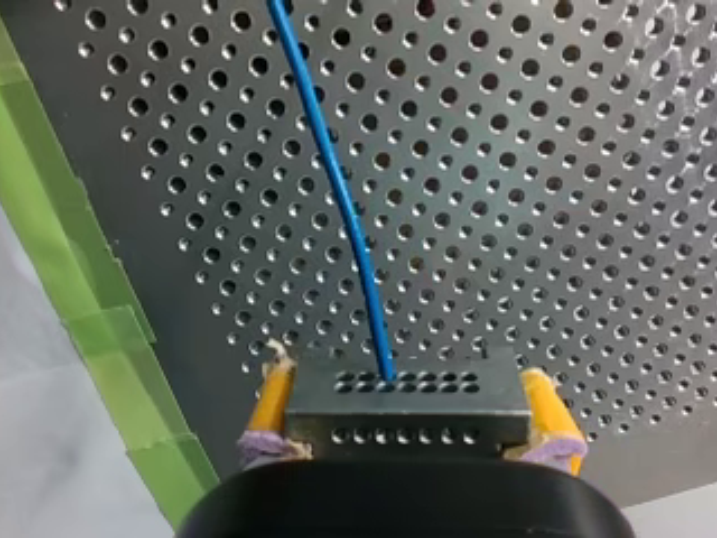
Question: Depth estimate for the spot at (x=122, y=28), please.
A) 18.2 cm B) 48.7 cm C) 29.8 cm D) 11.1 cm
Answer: C)

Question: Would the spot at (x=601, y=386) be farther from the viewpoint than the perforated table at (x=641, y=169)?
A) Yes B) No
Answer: A)

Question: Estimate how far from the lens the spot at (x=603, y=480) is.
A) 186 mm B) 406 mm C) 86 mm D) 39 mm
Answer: B)

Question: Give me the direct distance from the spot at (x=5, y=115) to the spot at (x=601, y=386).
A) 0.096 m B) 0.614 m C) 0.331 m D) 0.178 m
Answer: C)

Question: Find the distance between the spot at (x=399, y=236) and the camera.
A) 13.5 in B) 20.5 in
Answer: A)

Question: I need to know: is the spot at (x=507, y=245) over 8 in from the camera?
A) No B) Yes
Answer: B)

